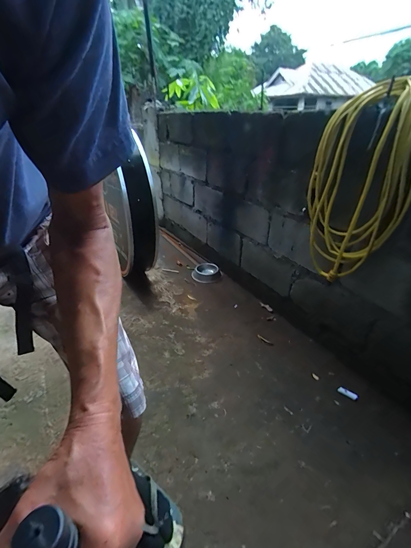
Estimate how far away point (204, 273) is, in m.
1.89
